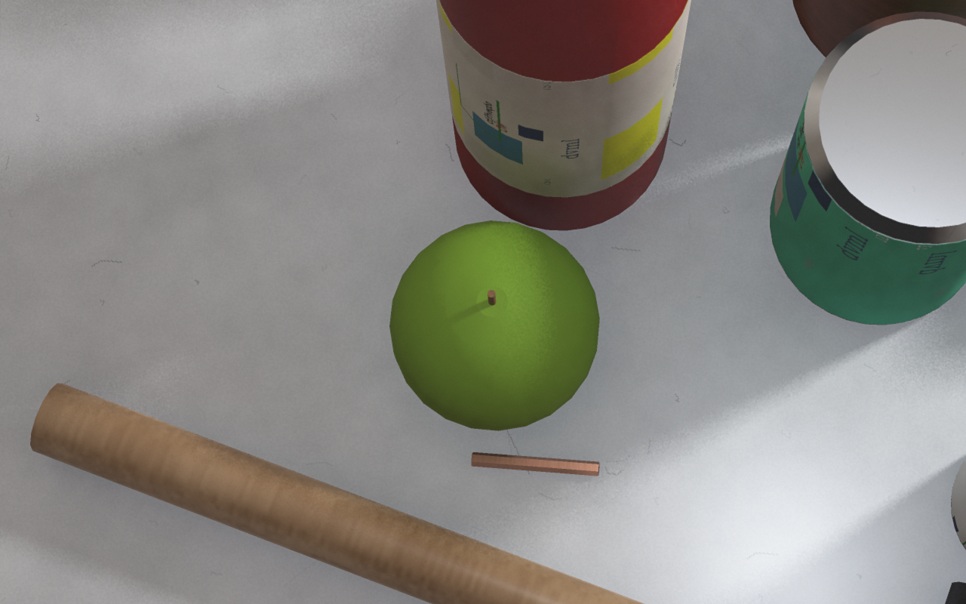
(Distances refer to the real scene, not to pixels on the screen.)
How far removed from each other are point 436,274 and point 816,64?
17.2 centimetres

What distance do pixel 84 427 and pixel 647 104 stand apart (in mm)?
218

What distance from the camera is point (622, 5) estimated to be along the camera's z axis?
0.552 m

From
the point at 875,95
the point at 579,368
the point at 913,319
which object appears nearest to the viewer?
the point at 875,95

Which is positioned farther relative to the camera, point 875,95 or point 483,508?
point 483,508

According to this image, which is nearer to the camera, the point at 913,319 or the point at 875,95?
the point at 875,95

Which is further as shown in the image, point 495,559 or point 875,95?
point 495,559

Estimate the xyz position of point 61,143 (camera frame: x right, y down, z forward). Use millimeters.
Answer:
(-151, -57, 750)

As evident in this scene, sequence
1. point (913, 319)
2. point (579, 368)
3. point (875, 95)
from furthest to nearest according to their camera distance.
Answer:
point (913, 319)
point (579, 368)
point (875, 95)

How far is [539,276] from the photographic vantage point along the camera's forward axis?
2.197 feet

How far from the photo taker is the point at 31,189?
2.449ft

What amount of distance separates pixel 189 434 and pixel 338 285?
76 mm

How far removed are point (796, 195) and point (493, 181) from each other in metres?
0.105

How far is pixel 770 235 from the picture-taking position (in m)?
0.734

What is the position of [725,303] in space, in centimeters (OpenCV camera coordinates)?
(8.5, 0.0, 72.8)

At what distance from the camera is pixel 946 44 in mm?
633

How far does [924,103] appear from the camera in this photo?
0.628 metres

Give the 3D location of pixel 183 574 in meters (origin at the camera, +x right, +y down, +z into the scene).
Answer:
(-0.102, 0.093, 0.711)

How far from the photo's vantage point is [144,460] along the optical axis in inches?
27.37

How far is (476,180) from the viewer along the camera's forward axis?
72.7 centimetres

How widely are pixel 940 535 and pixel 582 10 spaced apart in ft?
0.837

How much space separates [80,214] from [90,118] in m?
0.036

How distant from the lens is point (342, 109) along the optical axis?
2.462 feet
